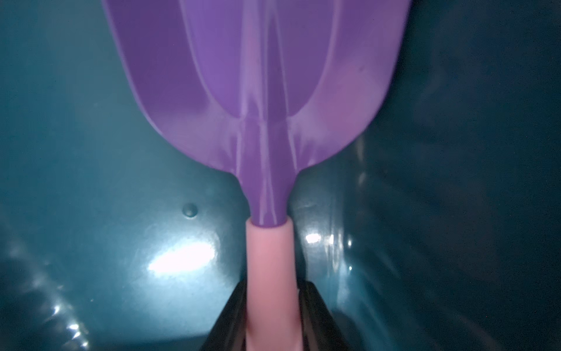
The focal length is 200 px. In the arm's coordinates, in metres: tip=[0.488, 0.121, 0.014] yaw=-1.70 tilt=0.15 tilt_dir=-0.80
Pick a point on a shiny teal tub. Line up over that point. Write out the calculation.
Shiny teal tub: at (91, 182)
Where the gripper would land: (275, 289)
Offset right in the image ~ -0.066 m
Offset up in the image ~ 0.054 m
Image right, in the arm's axes = (cos(yaw), sin(yaw)) = (cos(-1.70), sin(-1.70)) = (-0.129, -0.992)
Image up, in the arm's axes = (-sin(yaw), cos(yaw)) = (0.992, -0.129)
Move = offset right * image right + offset up * image up = -0.066 * (-0.129, -0.992) + 0.054 * (0.992, -0.129) = (0.062, 0.059) m
New position = tip + move = (0.488, 0.121) + (0.062, 0.059) = (0.550, 0.180) m
Distance to move = sqrt(0.062**2 + 0.059**2) = 0.086 m
Lined up to begin with (within 0.02 m)? 0.086 >= 0.02, so no
